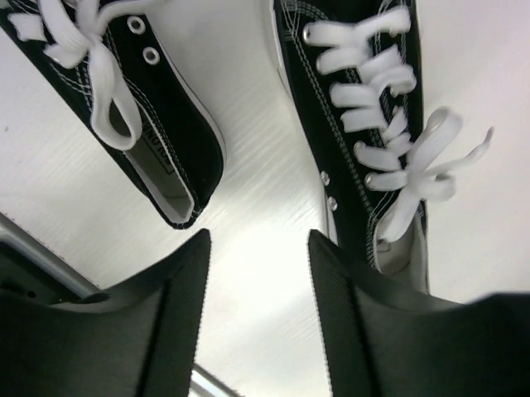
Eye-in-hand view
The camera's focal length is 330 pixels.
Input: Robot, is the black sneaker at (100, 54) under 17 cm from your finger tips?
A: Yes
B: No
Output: A
